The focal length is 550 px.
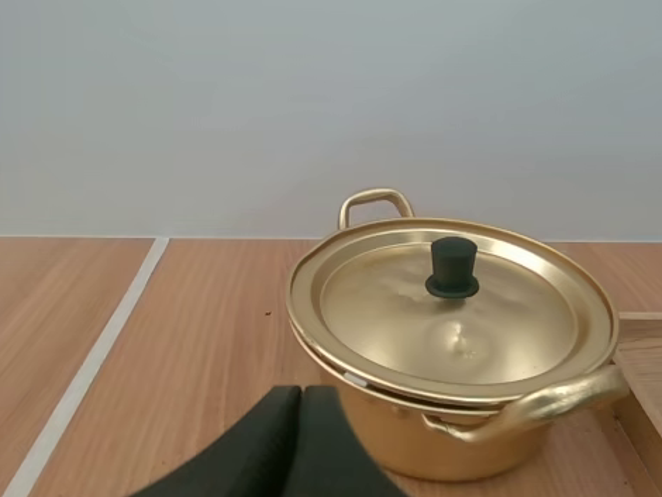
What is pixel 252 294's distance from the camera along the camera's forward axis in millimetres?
416

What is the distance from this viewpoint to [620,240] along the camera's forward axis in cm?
49.0

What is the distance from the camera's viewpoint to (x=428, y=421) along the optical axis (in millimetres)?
225

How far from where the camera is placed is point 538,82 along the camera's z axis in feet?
1.40

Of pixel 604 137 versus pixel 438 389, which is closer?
pixel 438 389

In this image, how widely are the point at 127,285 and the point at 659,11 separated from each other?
1.479 ft

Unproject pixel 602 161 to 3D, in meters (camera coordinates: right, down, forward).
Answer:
(0.231, -0.075, 0.456)

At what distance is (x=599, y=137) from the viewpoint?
44.6 cm

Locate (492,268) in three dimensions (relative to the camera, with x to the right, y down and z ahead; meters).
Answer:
(0.092, 0.011, 0.308)

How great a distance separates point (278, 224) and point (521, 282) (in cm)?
24.9

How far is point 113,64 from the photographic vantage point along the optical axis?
42.9cm

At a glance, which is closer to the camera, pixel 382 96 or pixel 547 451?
pixel 547 451

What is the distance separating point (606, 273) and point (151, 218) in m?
0.39

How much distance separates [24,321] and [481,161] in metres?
0.37

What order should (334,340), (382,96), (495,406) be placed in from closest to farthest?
(495,406) → (334,340) → (382,96)

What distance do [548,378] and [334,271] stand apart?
13.3 centimetres

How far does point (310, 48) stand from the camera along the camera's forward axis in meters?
0.42

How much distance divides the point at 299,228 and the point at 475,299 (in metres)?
0.24

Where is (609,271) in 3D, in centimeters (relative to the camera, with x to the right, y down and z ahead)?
(23.4, 1.9, 44.6)

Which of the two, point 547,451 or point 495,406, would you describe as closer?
point 495,406

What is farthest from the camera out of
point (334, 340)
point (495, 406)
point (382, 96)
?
point (382, 96)

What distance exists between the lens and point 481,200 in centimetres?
47.6

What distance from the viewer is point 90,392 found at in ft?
1.06
